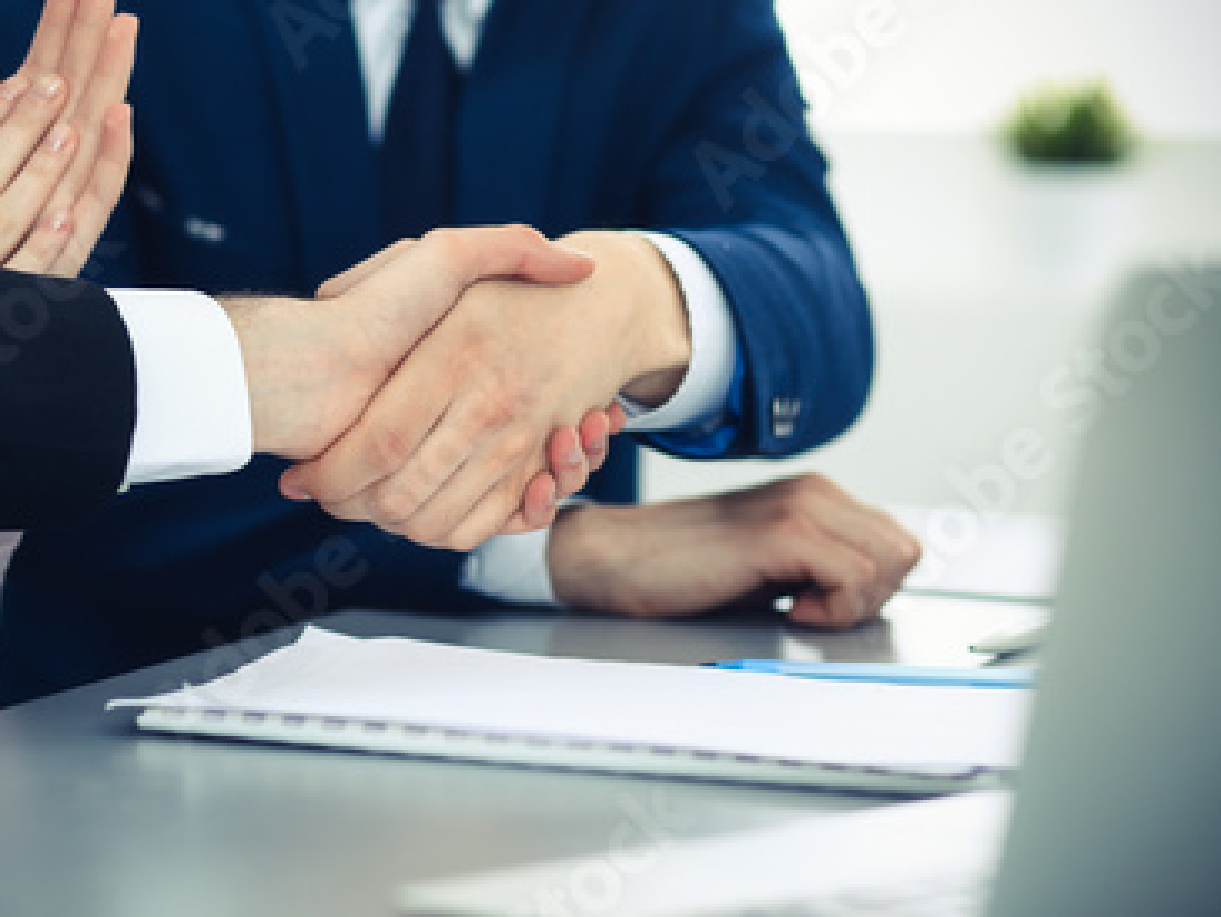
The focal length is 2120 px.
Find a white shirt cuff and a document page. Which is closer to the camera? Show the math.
White shirt cuff: at (704, 346), depth ≈ 88.4 cm
Document page: at (620, 704), depth ≈ 67.1 cm
Comparison: 67.1 < 88.4
Closer to the camera: document page
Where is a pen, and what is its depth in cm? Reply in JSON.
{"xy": [881, 674], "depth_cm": 71.9}
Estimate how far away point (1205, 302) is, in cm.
45.7
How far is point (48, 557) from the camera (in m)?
0.96
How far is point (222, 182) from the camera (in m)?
1.01
